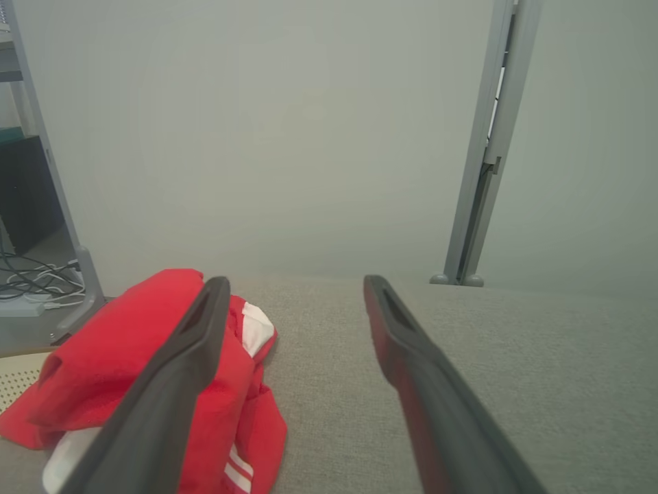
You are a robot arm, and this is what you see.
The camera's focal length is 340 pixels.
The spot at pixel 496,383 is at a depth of 32.0 centimetres.
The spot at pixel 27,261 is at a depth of 135.3 centimetres.
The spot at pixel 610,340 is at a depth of 38.5 centimetres.
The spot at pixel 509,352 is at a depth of 36.1 centimetres.
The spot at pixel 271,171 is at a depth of 73.9 centimetres.
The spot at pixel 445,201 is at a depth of 72.2 centimetres.
